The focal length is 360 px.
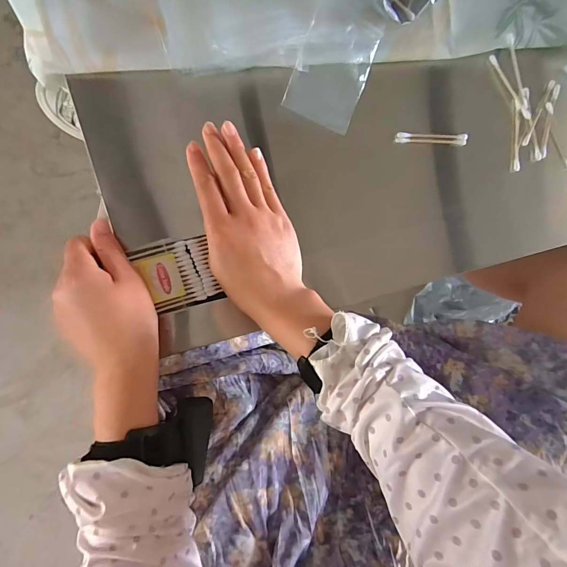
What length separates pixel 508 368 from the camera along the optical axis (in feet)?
1.342

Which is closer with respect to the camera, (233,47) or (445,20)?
(233,47)

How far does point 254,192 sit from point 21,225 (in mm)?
714

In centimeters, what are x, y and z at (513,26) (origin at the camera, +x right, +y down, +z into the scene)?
(21.3, -23.8, 33.3)

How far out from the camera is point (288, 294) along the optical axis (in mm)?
299

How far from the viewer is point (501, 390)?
0.396 metres

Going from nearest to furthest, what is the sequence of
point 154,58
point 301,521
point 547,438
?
point 154,58 < point 301,521 < point 547,438

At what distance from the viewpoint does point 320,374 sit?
25.5 cm

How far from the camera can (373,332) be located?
0.275 m

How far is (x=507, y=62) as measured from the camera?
35.1 centimetres

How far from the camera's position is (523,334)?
1.341 ft

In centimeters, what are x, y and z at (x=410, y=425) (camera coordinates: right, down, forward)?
(8.1, 9.1, 23.0)

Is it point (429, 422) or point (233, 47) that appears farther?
point (233, 47)

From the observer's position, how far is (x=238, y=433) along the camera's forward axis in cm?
34.8

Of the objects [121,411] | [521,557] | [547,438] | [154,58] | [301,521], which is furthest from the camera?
[547,438]

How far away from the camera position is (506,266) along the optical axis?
0.496 m

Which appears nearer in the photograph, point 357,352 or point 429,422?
point 429,422

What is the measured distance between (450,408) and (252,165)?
0.783 ft

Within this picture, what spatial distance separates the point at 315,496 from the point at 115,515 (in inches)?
7.04

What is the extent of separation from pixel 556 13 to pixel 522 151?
0.397ft

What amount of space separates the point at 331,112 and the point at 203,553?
40.1 cm

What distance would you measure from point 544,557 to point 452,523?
0.043 metres

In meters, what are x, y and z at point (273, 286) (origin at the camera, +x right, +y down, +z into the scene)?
(-0.008, 0.002, 0.296)
